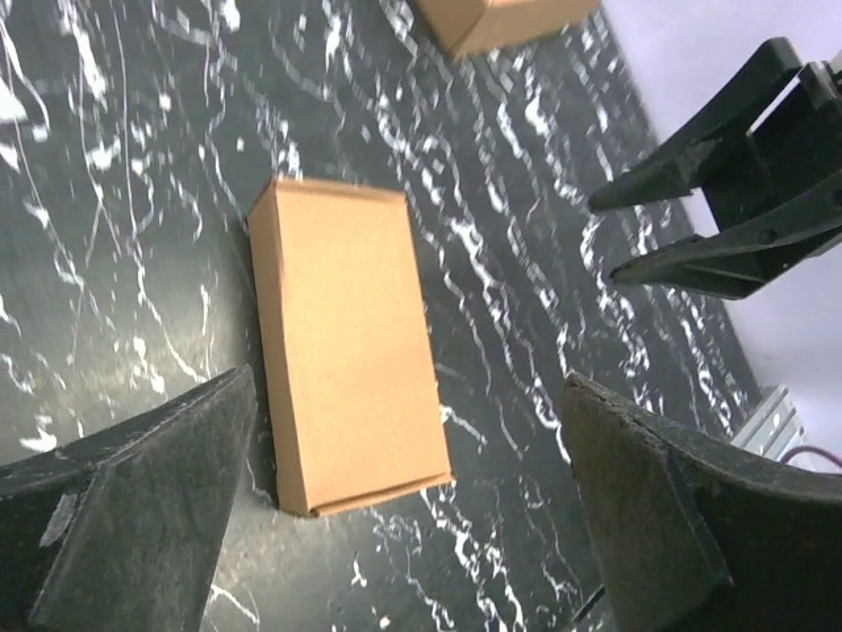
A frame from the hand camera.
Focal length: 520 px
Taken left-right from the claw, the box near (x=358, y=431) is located 27 mm left.
